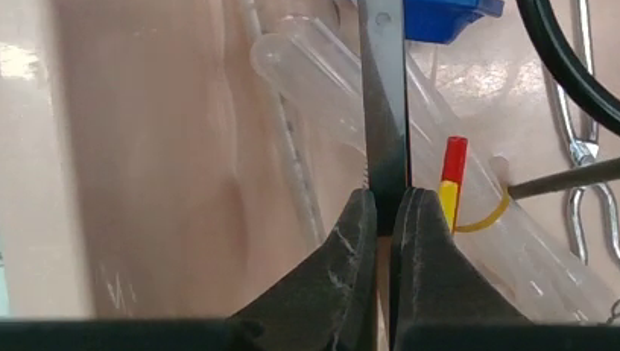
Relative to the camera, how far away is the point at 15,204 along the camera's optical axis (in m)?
0.101

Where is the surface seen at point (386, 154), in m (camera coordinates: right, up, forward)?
(0.016, 0.004, 0.132)

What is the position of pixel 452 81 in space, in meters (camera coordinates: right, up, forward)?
(0.052, 0.034, 0.233)

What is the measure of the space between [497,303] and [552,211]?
0.565 feet

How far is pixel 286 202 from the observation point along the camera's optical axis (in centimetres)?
22.5

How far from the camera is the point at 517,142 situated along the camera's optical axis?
0.773 ft

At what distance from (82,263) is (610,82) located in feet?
0.655

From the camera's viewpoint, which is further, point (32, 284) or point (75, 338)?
point (32, 284)

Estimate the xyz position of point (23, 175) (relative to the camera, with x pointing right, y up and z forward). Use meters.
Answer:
(-0.039, 0.000, 0.100)

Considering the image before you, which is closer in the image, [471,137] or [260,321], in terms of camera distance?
[260,321]

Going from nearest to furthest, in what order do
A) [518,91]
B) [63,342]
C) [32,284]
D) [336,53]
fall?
[63,342], [32,284], [336,53], [518,91]

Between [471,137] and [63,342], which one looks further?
[471,137]

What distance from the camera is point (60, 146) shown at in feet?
0.324

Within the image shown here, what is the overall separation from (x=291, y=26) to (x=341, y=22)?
0.019 m

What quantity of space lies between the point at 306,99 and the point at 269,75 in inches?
0.54

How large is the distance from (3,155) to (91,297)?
2.4cm

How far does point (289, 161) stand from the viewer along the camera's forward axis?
8.62 inches

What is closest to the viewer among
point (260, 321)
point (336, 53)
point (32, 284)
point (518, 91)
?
point (260, 321)

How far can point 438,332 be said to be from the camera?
0.034 metres

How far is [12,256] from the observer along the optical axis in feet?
0.334

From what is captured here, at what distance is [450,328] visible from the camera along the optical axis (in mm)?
34

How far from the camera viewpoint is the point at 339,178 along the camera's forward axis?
22.9cm

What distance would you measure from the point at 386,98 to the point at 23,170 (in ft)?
0.204
